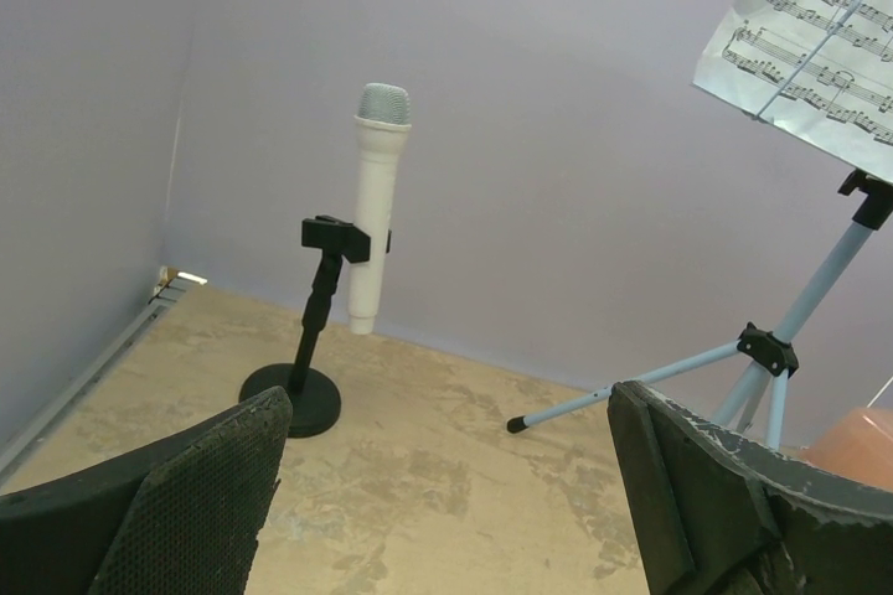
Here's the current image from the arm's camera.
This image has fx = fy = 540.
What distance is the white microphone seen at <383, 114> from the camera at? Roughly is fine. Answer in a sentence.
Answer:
Its depth is about 444 mm.
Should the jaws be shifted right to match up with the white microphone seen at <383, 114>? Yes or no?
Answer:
No
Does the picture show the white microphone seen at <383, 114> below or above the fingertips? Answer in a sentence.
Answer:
In the picture, the white microphone seen at <383, 114> is above the fingertips.
